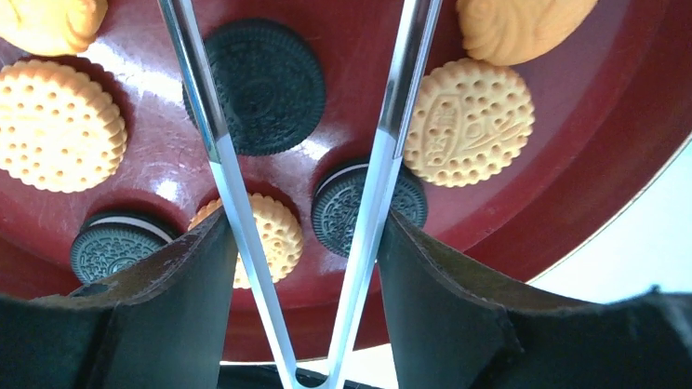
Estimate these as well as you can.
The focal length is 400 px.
Which way, rightward or leftward in the camera's view, must the cookies be slid to knock into the dark sandwich cookie?
rightward
To slide the red plate seen at x=620, y=128 to the nearest side edge of the photo, which way should it move, right or left?
right
Would the NumPy slice img[:, :img.shape[1] // 2] include the cookies?
yes
